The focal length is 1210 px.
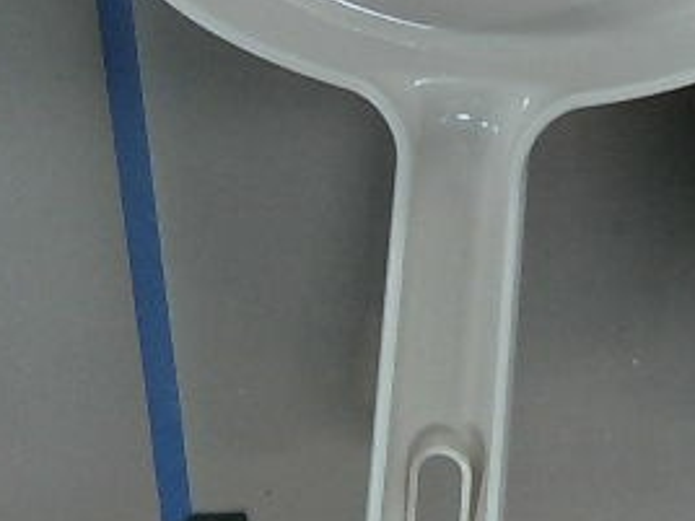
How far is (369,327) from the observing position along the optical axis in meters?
0.36

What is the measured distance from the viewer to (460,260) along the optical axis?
0.904 ft

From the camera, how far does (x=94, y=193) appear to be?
365mm

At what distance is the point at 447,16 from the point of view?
0.33 metres

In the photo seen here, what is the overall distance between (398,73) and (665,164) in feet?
0.31

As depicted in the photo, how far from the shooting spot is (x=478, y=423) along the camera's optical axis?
276 mm

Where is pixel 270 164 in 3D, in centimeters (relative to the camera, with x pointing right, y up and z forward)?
(-2.1, 2.8, 35.3)

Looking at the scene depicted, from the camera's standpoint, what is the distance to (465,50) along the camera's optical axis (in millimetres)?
321

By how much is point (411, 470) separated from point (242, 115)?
12.4 cm

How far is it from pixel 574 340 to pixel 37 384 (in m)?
0.16

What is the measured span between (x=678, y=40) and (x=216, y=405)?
0.17m

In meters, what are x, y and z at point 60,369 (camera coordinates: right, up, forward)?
(-0.084, -0.032, 0.378)

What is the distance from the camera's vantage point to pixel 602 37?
0.32 metres

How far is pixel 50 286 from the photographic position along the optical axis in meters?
0.37

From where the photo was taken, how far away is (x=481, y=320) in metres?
0.28

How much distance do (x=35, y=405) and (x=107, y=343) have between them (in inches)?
1.20

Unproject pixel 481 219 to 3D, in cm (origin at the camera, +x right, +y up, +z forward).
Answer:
(3.0, 0.9, 27.6)

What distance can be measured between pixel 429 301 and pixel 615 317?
9.2 cm
